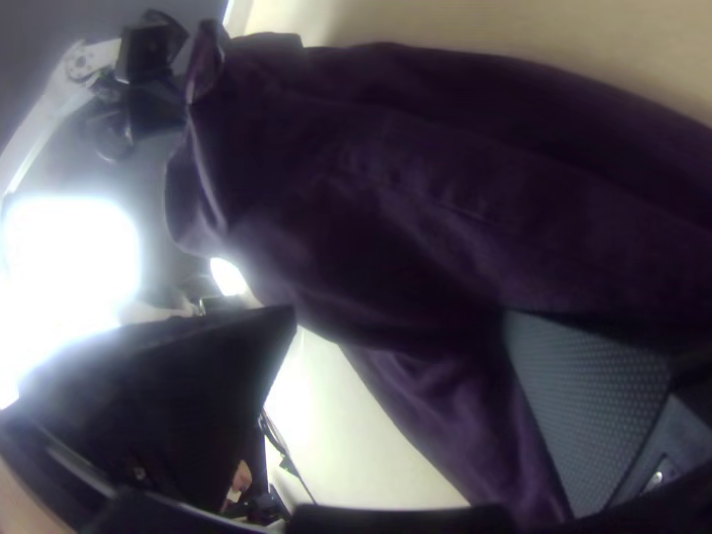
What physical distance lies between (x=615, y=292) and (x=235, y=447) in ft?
0.32

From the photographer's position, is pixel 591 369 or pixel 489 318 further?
pixel 489 318

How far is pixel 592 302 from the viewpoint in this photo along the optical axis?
0.204ft

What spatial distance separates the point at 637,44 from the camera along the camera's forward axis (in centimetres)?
4.3

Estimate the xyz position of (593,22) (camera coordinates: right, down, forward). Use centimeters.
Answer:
(5.5, -5.7, 4.9)

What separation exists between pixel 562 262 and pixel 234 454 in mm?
93

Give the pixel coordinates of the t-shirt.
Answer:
(521, 208)

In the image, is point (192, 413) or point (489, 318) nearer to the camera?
point (192, 413)

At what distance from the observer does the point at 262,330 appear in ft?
0.30

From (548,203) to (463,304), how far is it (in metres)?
0.04

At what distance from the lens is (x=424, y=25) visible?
9.1 cm

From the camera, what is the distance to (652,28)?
3.8cm

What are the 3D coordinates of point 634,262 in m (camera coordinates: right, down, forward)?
(0.058, 0.001, 0.054)

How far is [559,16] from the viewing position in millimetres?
56

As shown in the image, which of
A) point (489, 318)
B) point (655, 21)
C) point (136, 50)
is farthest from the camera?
point (136, 50)

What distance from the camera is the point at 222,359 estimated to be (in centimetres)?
7.6

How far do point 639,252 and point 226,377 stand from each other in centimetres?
9.9

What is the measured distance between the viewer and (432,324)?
10.5cm
